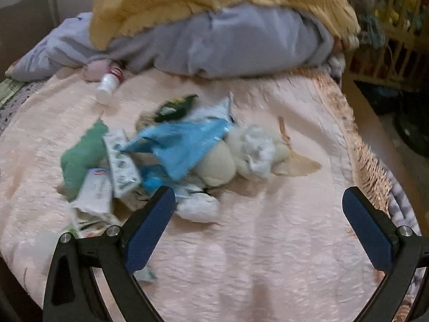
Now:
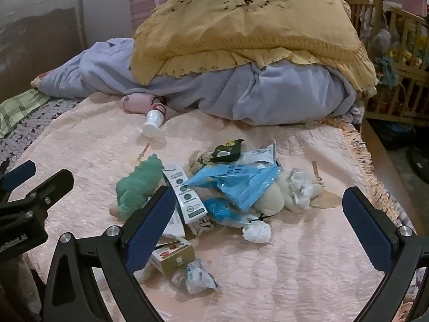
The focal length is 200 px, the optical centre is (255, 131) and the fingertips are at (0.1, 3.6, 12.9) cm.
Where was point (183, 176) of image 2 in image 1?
[121, 141]
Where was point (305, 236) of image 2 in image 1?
[265, 214]
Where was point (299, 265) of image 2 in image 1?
[255, 255]
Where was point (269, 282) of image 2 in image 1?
[216, 275]
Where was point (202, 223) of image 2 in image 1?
[138, 196]
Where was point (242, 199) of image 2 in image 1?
[174, 164]
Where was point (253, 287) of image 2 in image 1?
[196, 281]
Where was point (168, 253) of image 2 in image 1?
[94, 234]
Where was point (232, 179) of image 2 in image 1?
[167, 139]
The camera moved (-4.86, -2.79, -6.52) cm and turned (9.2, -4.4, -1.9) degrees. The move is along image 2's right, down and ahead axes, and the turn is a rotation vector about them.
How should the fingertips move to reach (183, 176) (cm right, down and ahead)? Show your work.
Same point in image 1: (121, 141)
Lens distortion: too large to triangulate
Depth ≈ 29.7 cm
Right of the camera ≈ -11.6 cm
Down from the camera ≈ 7.2 cm
Offset = (right, down, depth) - fingertips = (-11.6, 7.2, 29.7) - (0.1, 3.6, 12.9) = (-11.7, 3.6, 16.8) cm
If I closed now, would that point be between the fingertips? no
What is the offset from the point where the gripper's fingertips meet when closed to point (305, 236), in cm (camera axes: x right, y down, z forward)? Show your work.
Same point in image 1: (265, 214)
Lens distortion: too large to triangulate
Depth ≈ 24.6 cm
Right of the camera ≈ 7.0 cm
Down from the camera ≈ 14.6 cm
Offset = (right, down, depth) - fingertips = (7.0, 14.6, 24.6) - (0.1, 3.6, 12.9) = (6.9, 11.0, 11.7) cm
If I closed now, would that point be between the fingertips? no
